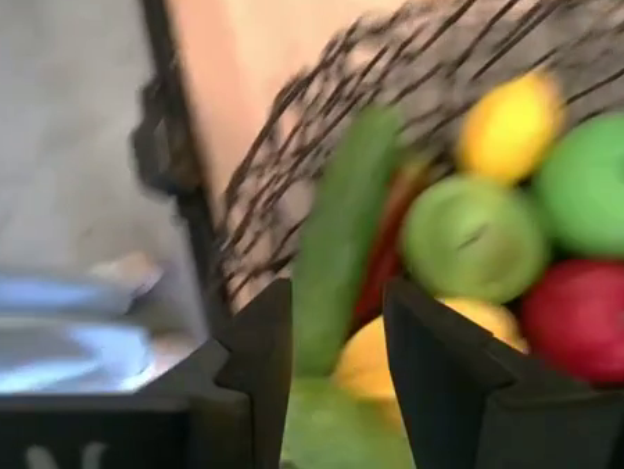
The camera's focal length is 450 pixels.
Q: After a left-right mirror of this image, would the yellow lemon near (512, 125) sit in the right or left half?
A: Left
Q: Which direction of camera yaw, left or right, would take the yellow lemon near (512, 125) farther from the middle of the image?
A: Left
